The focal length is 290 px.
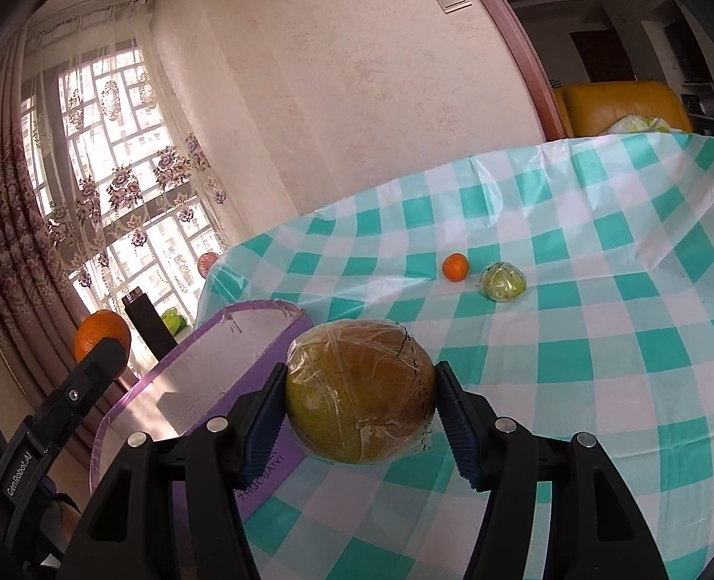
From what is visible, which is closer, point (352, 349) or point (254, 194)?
point (352, 349)

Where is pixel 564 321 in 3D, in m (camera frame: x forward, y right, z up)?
(0.258, 0.230, -0.033)

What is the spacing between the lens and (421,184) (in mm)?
512

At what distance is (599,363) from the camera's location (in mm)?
190

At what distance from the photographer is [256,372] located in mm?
225

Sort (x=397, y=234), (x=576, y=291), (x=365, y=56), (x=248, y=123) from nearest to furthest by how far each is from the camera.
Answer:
(x=576, y=291) < (x=397, y=234) < (x=365, y=56) < (x=248, y=123)

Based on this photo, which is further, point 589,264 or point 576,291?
point 589,264

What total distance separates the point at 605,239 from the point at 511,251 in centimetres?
16.2

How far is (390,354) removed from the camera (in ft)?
0.332

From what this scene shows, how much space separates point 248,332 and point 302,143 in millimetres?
813

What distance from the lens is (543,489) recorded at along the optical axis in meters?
0.133

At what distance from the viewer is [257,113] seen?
0.826m

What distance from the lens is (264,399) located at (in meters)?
0.090

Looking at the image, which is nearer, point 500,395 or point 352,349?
point 352,349

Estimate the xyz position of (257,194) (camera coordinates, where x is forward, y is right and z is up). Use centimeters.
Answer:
(101.5, -38.0, 36.5)

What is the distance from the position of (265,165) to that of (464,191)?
0.722 meters

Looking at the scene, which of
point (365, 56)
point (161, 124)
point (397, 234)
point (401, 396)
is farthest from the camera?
point (161, 124)

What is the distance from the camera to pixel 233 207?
1.136 m

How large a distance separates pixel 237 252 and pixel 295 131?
2.247 feet

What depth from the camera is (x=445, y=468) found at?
19.1 centimetres

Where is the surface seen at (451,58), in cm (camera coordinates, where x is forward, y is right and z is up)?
(60.0, 26.8, 67.2)

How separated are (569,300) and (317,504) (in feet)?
1.154

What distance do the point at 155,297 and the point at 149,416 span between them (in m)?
1.026
